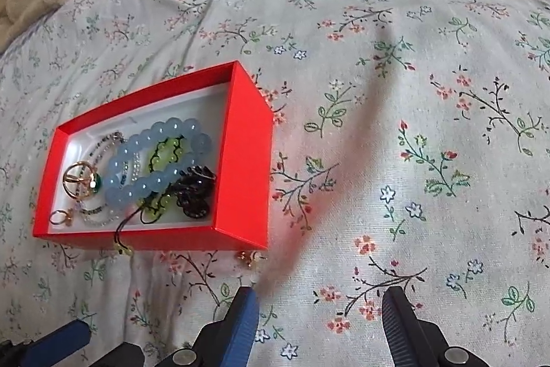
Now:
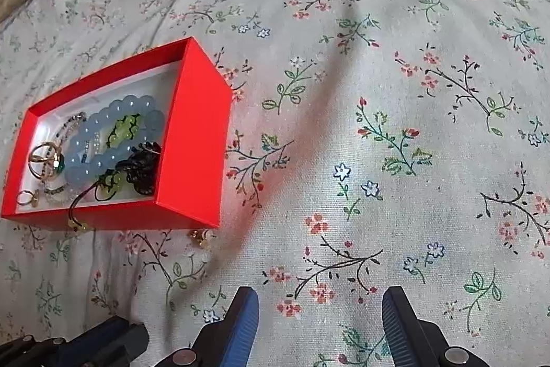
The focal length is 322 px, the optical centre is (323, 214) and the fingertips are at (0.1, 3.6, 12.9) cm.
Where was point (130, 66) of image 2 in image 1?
[170, 88]
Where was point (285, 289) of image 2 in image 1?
[336, 308]
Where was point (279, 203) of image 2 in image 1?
[329, 226]
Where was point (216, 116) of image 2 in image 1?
[261, 139]
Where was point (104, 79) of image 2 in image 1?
[142, 100]
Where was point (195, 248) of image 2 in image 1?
[243, 270]
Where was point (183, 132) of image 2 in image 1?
[235, 157]
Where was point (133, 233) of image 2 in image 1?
[176, 253]
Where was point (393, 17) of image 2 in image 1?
[425, 39]
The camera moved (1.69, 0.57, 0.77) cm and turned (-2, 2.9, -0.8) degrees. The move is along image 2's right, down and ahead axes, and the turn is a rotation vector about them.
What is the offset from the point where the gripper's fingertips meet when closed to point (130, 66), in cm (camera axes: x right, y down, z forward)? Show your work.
Same point in image 1: (170, 88)
Lens distortion: too large to triangulate
Depth by eye: about 15.5 cm
Right of the camera: about -11.7 cm
Down from the camera: about -8.9 cm
From the fingertips = (right, down, depth) - fingertips = (-11.7, -8.9, 15.5) - (0.1, 3.6, 12.9) = (-11.8, -12.5, 2.6) cm
Between the fingers? no
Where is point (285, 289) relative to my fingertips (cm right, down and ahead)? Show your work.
Same point in image 1: (336, 308)
Lens distortion: small
Corrected for the turn = (336, 308) rotated by (2, -2.9, 0.8) degrees = (318, 296)
Parallax in x = 318 - 285 = 33 px
Pixels from centre = 318 - 323 = -5 px
Depth = (focal length * move right - pixels from centre * move ahead) / parallax = (322 * 1.69 - (-5) * 0.77) / 33 = (544.18 - (-3.85)) / 33 = 548.03 / 33 = 16.6 cm
Right of the camera = (x - centre x) * depth / focal length = (285 - 323) * 16.6 / 322 = -2.0 cm
Down from the camera = (y - centre y) * depth / focal length = (289 - 214) * 16.6 / 322 = 3.9 cm
From the fingertips = (right, down, depth) - fingertips = (-2.0, 3.9, 16.6) - (0.1, 3.6, 12.9) = (-2.1, 0.3, 3.7) cm
Between the fingers? no
